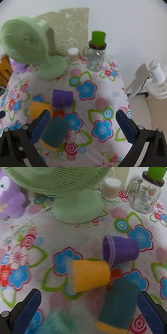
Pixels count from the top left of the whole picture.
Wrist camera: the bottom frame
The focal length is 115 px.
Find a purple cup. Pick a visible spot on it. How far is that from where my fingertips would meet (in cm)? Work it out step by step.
Where the fingertips would meet: pixel (87, 286), depth ≈ 13.1 cm
Purple cup: pixel (122, 250), depth ≈ 22.9 cm
Forward = object depth − fingertip depth = 22.9 − 13.1 = 9.8 cm
Right of the fingertips ≈ 6.9 cm
Down from the fingertips ≈ -4.9 cm
Total distance = √(forward² + right² + down²) = √(9.8² + 6.9² + (-4.9)²) = 12.9 cm
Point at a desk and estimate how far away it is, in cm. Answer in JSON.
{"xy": [16, 246], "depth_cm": 29.7}
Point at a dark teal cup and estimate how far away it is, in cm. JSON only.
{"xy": [118, 310], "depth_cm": 18.8}
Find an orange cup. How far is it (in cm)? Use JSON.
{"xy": [90, 277], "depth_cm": 20.7}
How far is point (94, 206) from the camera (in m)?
0.334
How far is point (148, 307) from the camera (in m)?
0.084
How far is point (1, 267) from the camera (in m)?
0.270
